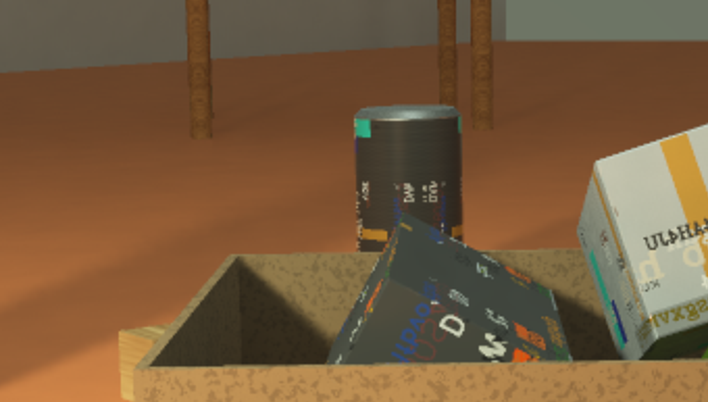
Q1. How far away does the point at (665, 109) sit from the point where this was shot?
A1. 110.5 inches.

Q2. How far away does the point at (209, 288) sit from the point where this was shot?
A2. 30.1 inches.

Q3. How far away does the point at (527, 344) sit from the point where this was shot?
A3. 25.4 inches.

